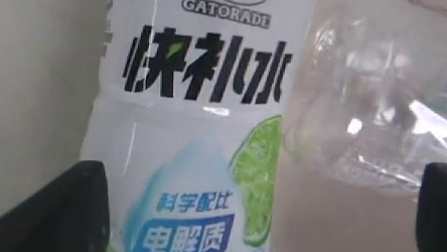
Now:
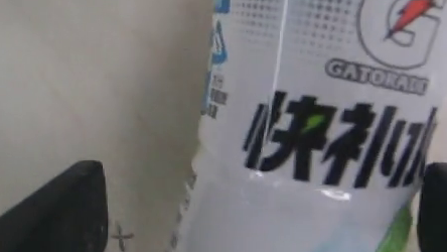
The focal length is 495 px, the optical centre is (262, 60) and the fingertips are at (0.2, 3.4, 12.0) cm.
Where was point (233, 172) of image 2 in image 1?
[115, 95]
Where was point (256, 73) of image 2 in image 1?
[131, 12]
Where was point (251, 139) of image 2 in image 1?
[128, 67]
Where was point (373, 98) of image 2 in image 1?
[221, 28]
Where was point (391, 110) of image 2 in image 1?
[237, 39]
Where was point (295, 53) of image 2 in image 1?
out of view
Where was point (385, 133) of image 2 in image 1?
[234, 58]
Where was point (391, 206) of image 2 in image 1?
[246, 119]
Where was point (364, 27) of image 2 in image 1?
out of view
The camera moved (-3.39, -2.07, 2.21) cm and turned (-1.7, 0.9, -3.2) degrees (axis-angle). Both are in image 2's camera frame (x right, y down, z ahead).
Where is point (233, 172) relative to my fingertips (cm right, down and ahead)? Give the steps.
In image 1: (115, 95)
Lens distortion: small
Without the rotation = (115, 95) rotated by (1.7, -0.9, 3.2) degrees = (105, 72)
Shift in x = 105 - 233 = -128 px
Pixels from centre = 105 - 262 = -157 px
Depth = (focal length * move right - pixels from centre * move ahead) / shift = (495 * (-3.39) - (-157) * 2.21) / (-128) = (-1678.05 - (-346.97)) / (-128) = -1331.08 / (-128) = 10.4 cm
Right of the camera = (x - centre x) * depth / focal length = (233 - 262) * 10.4 / 495 = -0.6 cm
Down from the camera = (y - centre y) * depth / focal length = (172 - 60) * 10.4 / 495 = 2.4 cm
Offset = (right, down, depth) - fingertips = (-0.6, 2.4, 10.4) - (0.2, 3.4, 12.0) = (-0.8, -1.0, -1.6) cm
Would the fingertips close on that exact spot? maybe
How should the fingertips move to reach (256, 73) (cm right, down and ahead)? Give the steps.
In image 1: (131, 12)
Lens distortion: small
Without the rotation = (131, 12) rotated by (1.7, -0.9, 3.2) degrees = (125, -11)
Shift in x = 125 - 256 = -131 px
Pixels from centre = 125 - 262 = -137 px
Depth = (focal length * move right - pixels from centre * move ahead) / shift = (495 * (-3.39) - (-137) * 2.21) / (-131) = (-1678.05 - (-302.77)) / (-131) = -1375.28 / (-131) = 10.5 cm
Right of the camera = (x - centre x) * depth / focal length = (256 - 262) * 10.5 / 495 = -0.1 cm
Down from the camera = (y - centre y) * depth / focal length = (73 - 60) * 10.5 / 495 = 0.3 cm
Offset = (right, down, depth) - fingertips = (-0.1, 0.3, 10.5) - (0.2, 3.4, 12.0) = (-0.3, -3.1, -1.5) cm
Would the fingertips close on that exact spot? no
